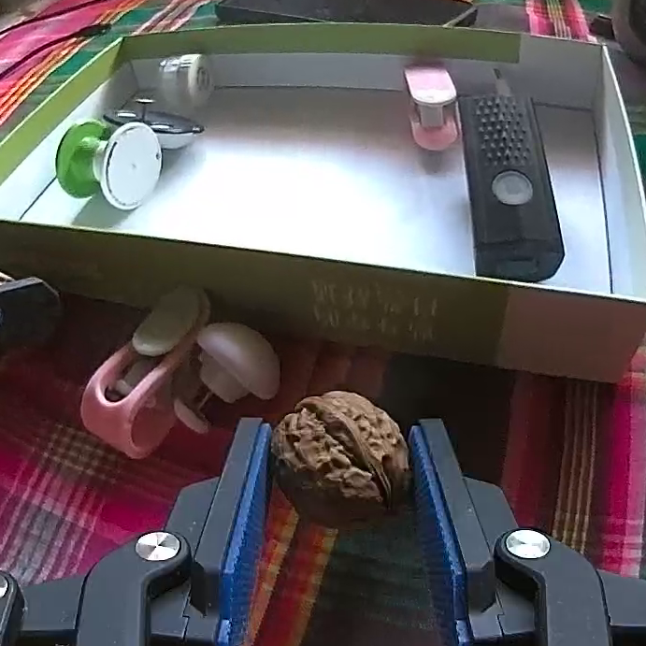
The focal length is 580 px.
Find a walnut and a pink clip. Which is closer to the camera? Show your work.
Walnut: pixel (340, 455), depth ≈ 10.9 cm
Pink clip: pixel (429, 84), depth ≈ 21.8 cm
Compare the depths: 10.9 < 21.8
Closer: walnut
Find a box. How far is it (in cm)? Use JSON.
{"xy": [309, 215], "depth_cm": 21.0}
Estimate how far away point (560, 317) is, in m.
0.13
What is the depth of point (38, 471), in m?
0.15
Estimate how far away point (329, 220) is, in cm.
20.7
